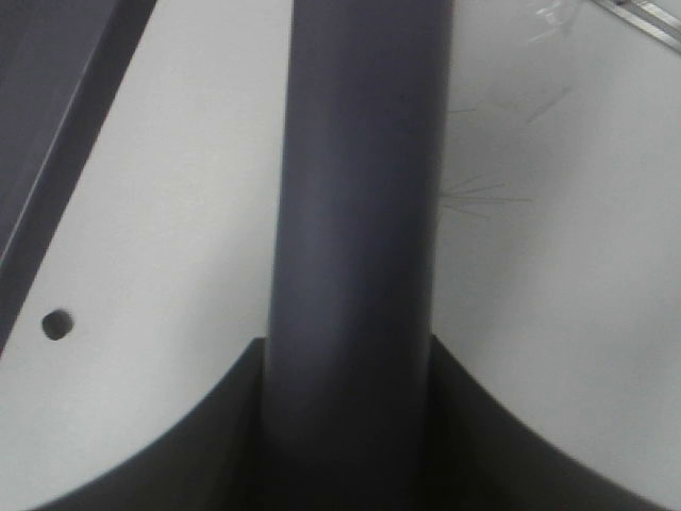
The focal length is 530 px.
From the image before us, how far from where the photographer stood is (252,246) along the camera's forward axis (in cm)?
18.0

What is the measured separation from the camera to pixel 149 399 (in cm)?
18.3

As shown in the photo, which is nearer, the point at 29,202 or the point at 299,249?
the point at 299,249

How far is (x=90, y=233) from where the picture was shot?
17.5cm

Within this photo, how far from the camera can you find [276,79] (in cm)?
17.4

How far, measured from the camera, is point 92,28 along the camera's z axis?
16.6cm

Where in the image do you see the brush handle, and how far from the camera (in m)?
(358, 213), 0.090 m

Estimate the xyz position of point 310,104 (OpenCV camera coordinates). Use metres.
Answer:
(-0.005, -0.023, 0.094)

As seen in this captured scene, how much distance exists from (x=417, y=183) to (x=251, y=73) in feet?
0.326

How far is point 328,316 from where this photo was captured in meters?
0.090

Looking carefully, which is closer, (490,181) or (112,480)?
(112,480)

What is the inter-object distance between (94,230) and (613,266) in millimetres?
180

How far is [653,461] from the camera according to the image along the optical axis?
0.201m

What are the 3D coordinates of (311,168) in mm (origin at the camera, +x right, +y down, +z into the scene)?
(-5, -12, 93)

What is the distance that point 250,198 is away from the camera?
0.583 feet

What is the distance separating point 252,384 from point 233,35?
12.0 centimetres

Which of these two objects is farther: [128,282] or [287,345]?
[128,282]
